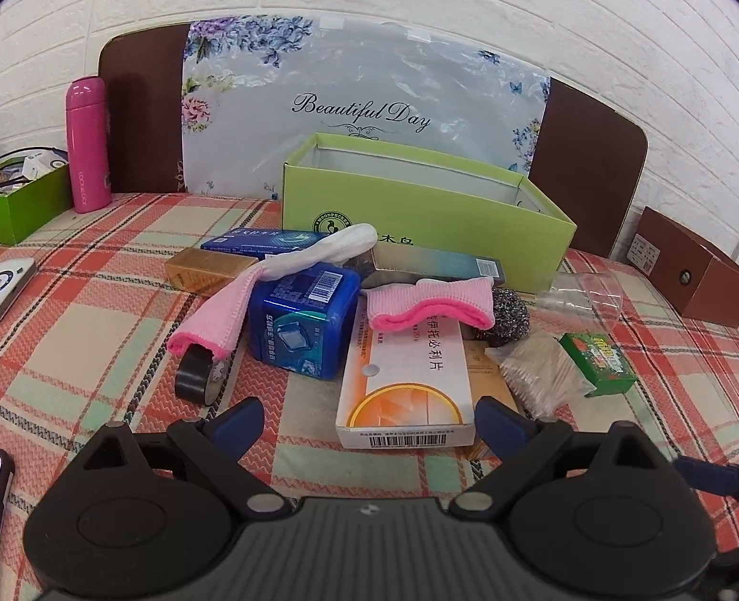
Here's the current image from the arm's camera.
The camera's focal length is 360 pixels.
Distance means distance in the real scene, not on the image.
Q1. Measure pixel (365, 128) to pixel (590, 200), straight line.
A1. Roughly 35.5 cm.

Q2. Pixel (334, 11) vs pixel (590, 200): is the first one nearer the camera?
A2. yes

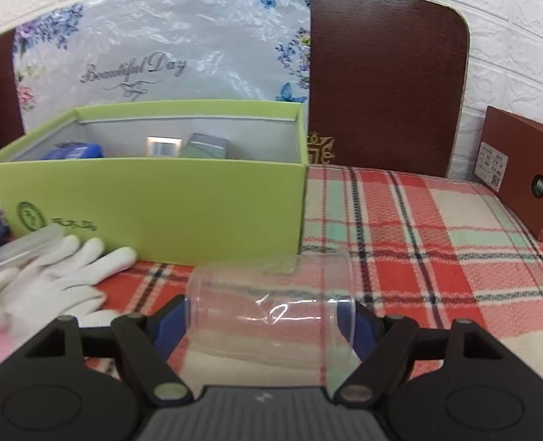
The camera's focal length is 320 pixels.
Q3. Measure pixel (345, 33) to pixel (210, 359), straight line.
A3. Roughly 36.3 cm.

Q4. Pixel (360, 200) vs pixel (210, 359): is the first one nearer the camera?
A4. no

